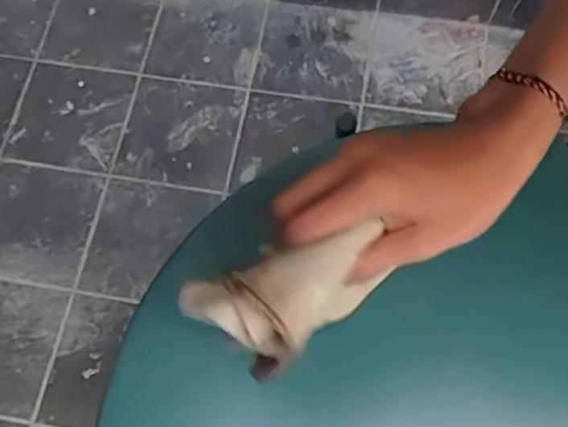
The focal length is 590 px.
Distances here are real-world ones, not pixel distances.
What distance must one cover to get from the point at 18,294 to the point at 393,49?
0.752 metres

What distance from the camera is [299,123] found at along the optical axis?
100.3 cm

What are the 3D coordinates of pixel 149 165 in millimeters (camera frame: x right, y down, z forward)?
(-227, -80, 988)

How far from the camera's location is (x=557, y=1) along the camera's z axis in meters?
0.328

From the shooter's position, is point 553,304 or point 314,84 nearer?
point 553,304

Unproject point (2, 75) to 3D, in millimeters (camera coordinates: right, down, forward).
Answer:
(-512, -251, 1070)

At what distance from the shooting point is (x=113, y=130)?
1019 millimetres

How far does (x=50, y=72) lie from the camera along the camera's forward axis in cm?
106.2

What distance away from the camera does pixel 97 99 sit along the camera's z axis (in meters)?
1.036

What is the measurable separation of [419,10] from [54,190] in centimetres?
70.6

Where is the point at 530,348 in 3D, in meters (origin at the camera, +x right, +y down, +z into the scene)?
(0.315, 0.172, 0.750)

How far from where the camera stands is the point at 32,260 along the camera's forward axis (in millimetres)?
941

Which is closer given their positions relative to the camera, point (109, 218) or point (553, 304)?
point (553, 304)

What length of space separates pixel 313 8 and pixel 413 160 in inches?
33.18

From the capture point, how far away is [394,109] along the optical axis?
100.0cm

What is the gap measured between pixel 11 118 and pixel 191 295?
0.886 metres

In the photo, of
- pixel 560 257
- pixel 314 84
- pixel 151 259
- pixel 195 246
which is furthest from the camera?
pixel 314 84

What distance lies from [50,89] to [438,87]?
0.683 metres

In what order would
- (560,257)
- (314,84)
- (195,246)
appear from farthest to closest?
(314,84)
(560,257)
(195,246)

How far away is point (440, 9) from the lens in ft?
3.373

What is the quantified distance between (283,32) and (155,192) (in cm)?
37.5

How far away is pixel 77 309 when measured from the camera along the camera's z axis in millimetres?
917
